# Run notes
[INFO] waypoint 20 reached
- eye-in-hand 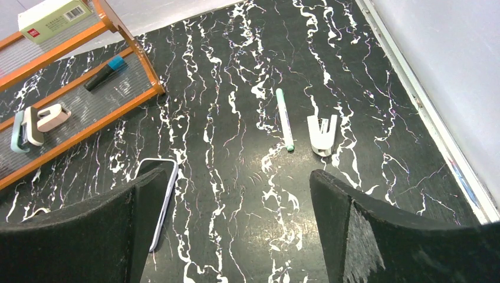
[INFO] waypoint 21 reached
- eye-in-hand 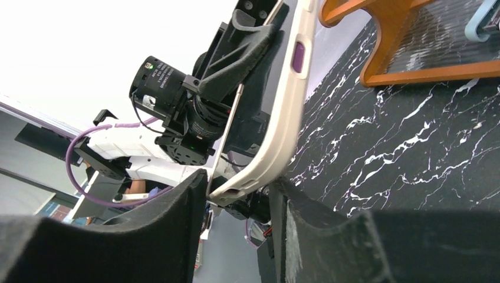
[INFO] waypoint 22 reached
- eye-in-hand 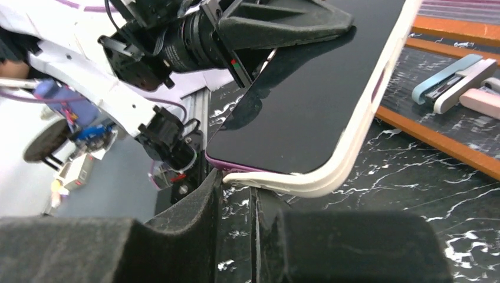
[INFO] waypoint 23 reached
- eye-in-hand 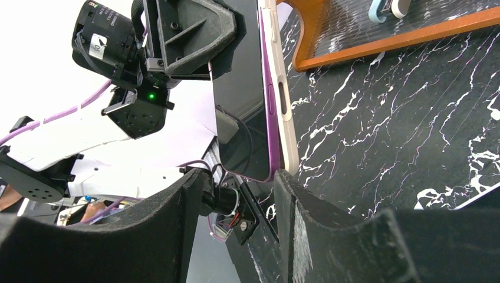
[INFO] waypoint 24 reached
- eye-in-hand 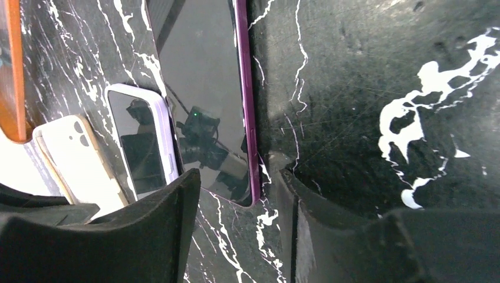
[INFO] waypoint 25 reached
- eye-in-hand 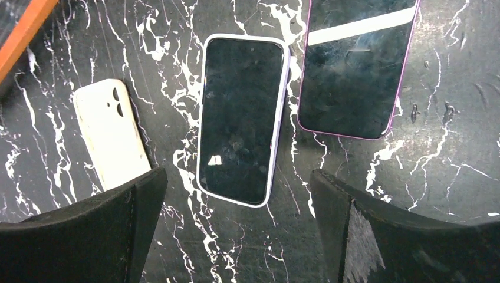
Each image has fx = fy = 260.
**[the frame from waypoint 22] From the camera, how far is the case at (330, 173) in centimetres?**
About 8.5 centimetres.

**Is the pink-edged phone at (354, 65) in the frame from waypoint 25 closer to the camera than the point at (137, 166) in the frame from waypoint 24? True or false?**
True.

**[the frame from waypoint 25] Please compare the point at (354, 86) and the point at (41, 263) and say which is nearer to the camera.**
The point at (41, 263).

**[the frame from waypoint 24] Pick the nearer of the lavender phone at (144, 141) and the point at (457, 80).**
The point at (457, 80).

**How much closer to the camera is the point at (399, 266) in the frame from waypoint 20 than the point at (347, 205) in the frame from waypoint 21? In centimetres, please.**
34.7 centimetres.

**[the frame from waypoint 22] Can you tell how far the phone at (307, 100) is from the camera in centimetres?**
About 11.5 centimetres.

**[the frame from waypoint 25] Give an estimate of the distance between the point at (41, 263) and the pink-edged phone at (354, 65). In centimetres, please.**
About 19.9 centimetres.

